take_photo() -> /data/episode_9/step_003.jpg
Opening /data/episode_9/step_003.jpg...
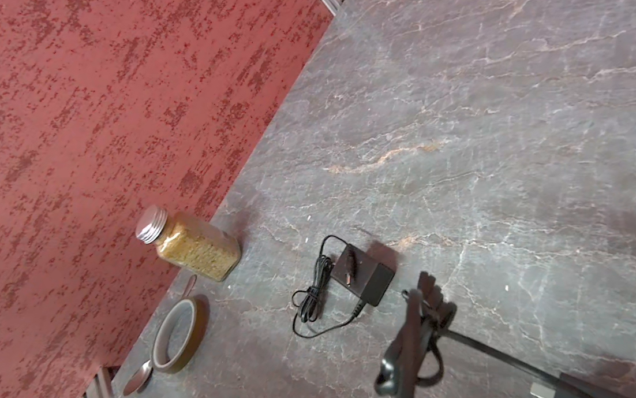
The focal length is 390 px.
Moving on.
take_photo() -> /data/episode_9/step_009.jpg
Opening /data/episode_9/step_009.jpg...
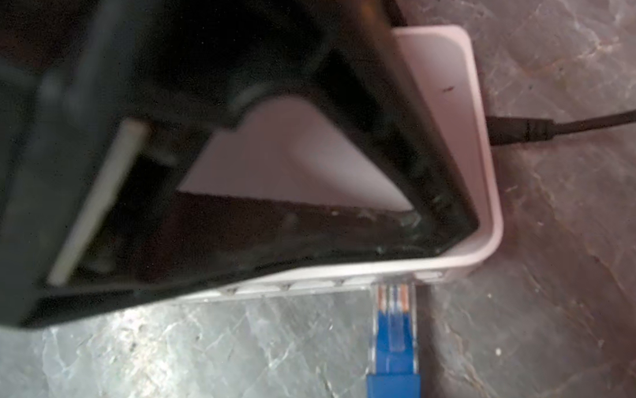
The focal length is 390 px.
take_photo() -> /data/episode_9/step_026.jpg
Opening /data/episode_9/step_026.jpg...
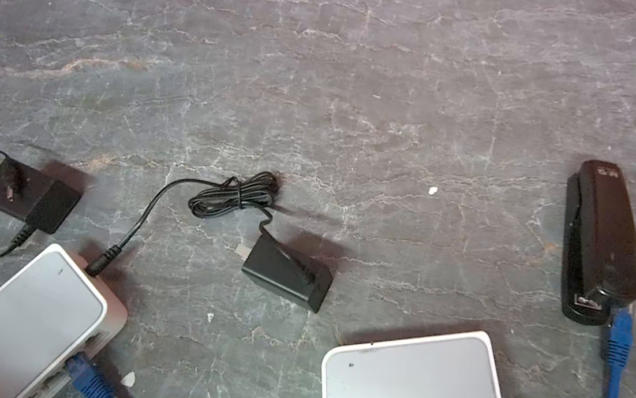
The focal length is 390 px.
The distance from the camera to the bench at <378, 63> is 14.1 inches.
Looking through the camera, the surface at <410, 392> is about 8.5 inches away.
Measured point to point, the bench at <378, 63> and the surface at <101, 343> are 11.6 inches apart.
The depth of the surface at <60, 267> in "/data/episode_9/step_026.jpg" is 11.5 inches.
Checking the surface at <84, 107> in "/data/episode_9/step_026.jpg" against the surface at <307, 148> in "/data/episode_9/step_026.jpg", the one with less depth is the surface at <307, 148> in "/data/episode_9/step_026.jpg".
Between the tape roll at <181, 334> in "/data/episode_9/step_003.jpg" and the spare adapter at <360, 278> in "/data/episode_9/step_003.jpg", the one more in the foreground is the spare adapter.
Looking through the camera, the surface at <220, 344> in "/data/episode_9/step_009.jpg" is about 4.5 inches away.
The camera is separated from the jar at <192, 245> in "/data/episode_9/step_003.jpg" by 20.0 inches.
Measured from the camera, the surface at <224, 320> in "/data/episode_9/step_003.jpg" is 19.8 inches away.
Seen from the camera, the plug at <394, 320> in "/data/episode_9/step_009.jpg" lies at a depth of 3.8 inches.
